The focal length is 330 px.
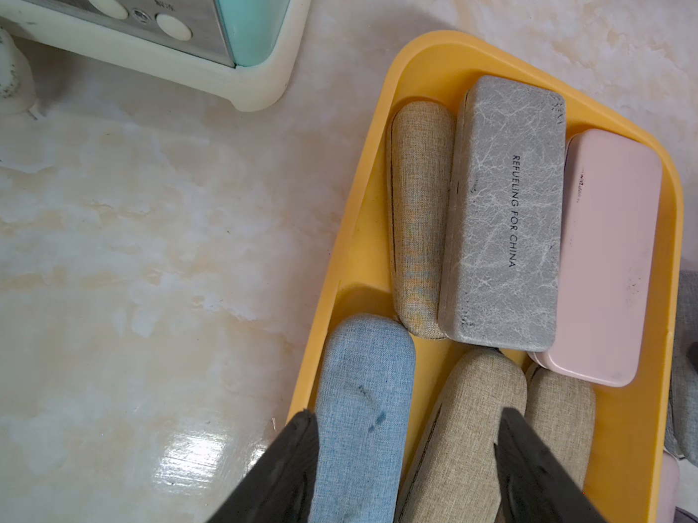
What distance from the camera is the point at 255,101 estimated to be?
0.22 m

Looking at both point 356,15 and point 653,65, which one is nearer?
point 356,15

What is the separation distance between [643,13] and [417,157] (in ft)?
1.12

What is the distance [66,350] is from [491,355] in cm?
25.6

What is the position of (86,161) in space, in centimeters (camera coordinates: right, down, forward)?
(-15.3, -5.7, 22.3)

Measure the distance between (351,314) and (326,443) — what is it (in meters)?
0.07

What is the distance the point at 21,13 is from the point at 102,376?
18.0cm

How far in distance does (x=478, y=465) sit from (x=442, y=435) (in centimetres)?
2.9

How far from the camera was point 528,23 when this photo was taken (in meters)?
0.28

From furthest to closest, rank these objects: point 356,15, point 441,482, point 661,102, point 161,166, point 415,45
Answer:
point 661,102 → point 356,15 → point 161,166 → point 441,482 → point 415,45

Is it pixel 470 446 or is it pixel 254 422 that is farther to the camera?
pixel 254 422

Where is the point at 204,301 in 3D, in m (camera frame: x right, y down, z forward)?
(-0.088, 0.023, 0.230)

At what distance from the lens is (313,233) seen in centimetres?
24.2

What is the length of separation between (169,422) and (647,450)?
1.031ft

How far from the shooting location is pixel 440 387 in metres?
0.25

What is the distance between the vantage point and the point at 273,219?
23.8 centimetres

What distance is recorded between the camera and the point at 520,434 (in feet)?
0.26

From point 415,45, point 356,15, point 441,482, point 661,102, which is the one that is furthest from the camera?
point 661,102

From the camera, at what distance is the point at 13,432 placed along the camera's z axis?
0.21 m

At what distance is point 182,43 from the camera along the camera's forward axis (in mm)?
185

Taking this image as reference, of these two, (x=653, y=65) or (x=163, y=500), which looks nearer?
(x=163, y=500)

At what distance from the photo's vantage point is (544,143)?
0.635 ft

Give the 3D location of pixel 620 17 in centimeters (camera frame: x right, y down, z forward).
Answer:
(28.4, -24.0, 30.0)
